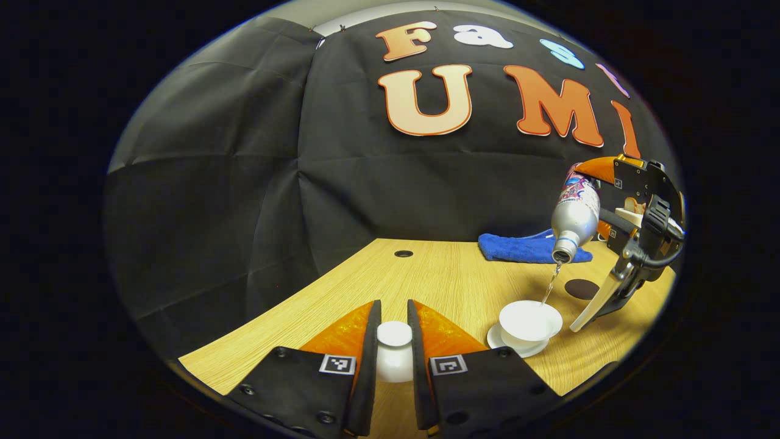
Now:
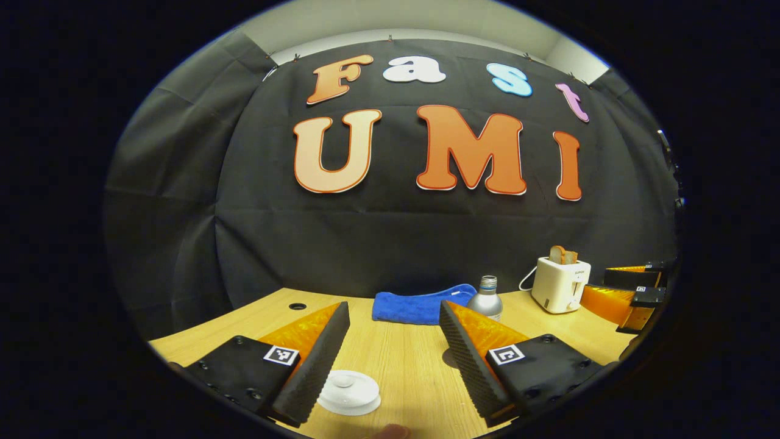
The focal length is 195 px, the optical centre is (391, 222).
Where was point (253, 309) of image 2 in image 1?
[354, 264]
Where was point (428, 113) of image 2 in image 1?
[513, 71]
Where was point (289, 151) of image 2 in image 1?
[375, 102]
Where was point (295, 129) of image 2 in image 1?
[380, 81]
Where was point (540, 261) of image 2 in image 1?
[618, 210]
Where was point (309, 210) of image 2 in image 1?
[410, 153]
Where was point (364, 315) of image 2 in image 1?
[476, 256]
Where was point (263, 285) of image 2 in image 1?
[356, 237]
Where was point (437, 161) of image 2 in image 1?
[532, 110]
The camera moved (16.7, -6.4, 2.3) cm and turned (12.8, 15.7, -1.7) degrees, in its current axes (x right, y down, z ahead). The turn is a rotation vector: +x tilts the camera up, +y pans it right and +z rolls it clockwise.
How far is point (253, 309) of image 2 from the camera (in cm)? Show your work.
Match in image 1: (354, 264)
Lens distortion: too large to triangulate
Estimated depth ≈ 40.2 cm
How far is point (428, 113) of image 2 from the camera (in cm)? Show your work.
Match in image 1: (513, 71)
Lens distortion: too large to triangulate
Estimated depth ≈ 51.4 cm
